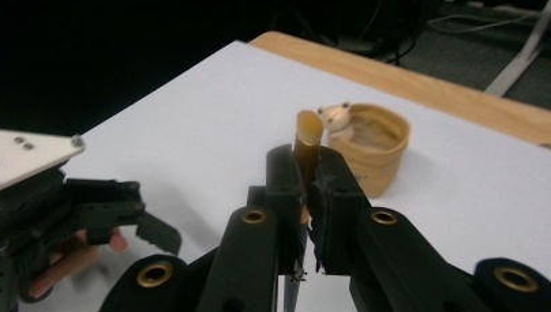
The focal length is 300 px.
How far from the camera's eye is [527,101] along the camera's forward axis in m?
1.26

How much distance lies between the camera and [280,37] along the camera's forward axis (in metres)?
0.65

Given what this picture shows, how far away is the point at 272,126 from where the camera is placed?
428mm

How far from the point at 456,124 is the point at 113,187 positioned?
0.40 m

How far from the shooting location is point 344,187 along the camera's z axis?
7.9 centimetres

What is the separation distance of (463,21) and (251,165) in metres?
1.96

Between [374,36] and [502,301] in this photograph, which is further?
[374,36]

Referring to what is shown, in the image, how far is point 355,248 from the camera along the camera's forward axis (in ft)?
0.24

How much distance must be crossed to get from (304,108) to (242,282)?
1.330ft

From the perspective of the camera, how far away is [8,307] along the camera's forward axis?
160mm

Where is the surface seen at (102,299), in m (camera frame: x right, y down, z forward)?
(-0.172, 0.143, 0.290)

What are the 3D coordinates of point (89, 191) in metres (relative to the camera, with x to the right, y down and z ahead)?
(-0.147, 0.028, 0.231)

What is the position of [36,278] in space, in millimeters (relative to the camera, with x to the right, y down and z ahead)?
(-179, 92, 217)

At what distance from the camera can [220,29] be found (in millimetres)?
1264

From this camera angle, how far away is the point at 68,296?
297mm

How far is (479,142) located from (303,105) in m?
0.23

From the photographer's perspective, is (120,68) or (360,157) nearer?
(360,157)

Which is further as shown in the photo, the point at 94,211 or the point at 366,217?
the point at 94,211

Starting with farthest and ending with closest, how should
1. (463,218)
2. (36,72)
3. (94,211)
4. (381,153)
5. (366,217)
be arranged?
(36,72) → (463,218) → (381,153) → (94,211) → (366,217)

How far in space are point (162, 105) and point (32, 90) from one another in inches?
20.28

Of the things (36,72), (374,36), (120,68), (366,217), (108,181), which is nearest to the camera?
(366,217)

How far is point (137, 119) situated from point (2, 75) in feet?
1.62

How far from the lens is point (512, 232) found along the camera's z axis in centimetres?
28.1
